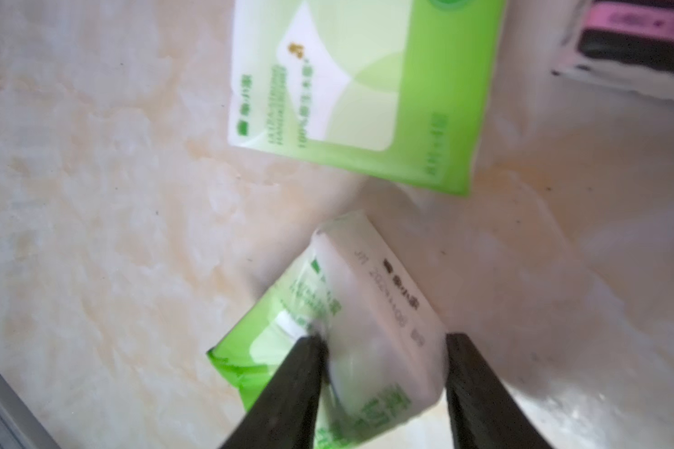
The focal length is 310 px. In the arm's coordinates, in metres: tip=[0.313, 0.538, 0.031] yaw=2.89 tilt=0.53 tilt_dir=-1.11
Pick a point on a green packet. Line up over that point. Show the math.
Green packet: at (369, 21)
Where the gripper would land: (379, 362)
Offset right in the picture ~ 0.004 m
Offset up in the picture ~ 0.089 m
Picture right, in the arm's axes = (cos(yaw), sin(yaw)) = (cos(2.89), sin(2.89)) = (-0.969, 0.249)
Picture up, in the arm's axes = (-sin(yaw), cos(yaw)) = (-0.249, -0.969)
Move = offset right * picture right + offset up * picture up = 0.004 * (-0.969, 0.249) + 0.089 * (-0.249, -0.969) = (-0.026, -0.085) m
Goal = tip + move = (0.313, 0.538) + (-0.026, -0.085) = (0.287, 0.453) m
Distance to move = sqrt((-0.026)**2 + (-0.085)**2) = 0.089 m
Lined up to begin with (within 0.02 m)? 0.089 >= 0.02, so no
